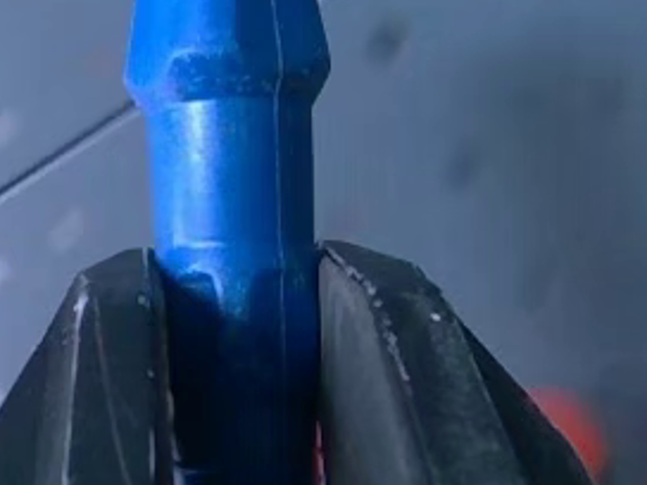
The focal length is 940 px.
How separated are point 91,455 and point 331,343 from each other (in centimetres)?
3.3

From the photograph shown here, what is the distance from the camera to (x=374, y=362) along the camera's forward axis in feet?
0.265

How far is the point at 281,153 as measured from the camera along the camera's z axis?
0.097 m

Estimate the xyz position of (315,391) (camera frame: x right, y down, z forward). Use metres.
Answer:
(-0.001, 0.015, 0.097)

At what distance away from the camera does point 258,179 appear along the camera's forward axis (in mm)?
95

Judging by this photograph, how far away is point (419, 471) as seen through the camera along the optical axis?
0.069 metres

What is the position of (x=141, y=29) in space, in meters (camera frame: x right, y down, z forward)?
(-0.020, -0.023, 0.100)

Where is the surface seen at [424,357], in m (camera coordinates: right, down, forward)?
(0.008, 0.009, 0.079)

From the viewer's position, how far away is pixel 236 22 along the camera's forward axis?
95 millimetres

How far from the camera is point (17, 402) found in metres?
0.074

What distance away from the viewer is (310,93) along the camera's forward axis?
101 millimetres

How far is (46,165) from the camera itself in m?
0.225

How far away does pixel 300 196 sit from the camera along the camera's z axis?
99mm
